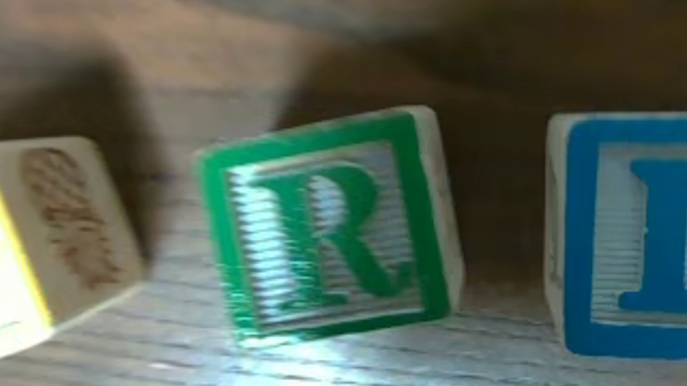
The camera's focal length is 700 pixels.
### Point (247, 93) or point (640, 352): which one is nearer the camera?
point (640, 352)

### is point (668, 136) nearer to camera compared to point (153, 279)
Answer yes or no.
Yes.

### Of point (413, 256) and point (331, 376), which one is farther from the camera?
point (331, 376)

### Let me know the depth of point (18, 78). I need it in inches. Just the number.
5.2

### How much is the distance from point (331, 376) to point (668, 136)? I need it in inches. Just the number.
2.9

